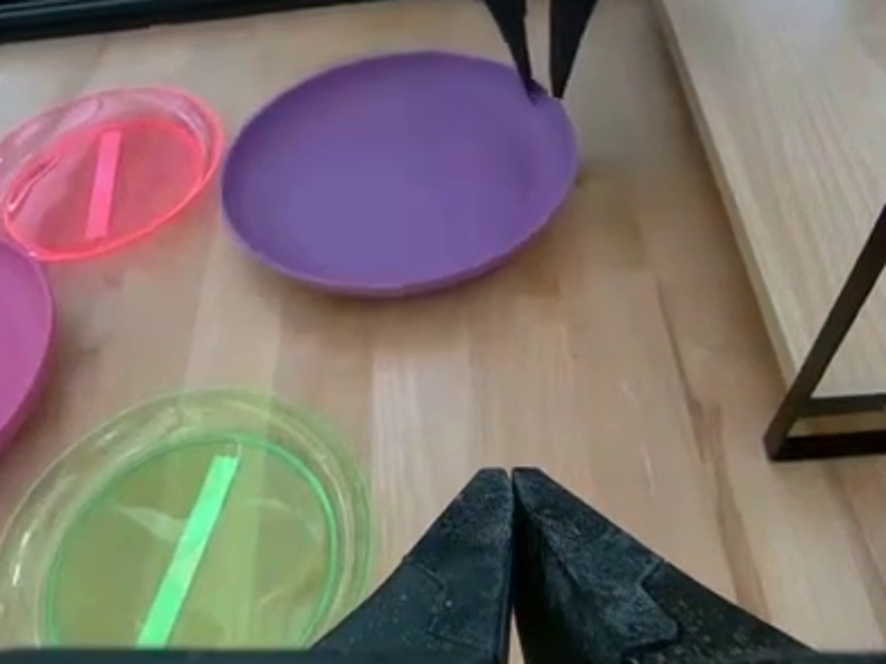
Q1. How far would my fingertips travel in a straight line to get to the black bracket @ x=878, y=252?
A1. 15.8 centimeters

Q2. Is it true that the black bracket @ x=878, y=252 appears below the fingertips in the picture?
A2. no

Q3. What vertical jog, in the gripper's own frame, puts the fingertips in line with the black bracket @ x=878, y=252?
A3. up 2.0 centimeters

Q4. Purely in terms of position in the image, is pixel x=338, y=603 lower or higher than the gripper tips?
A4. lower

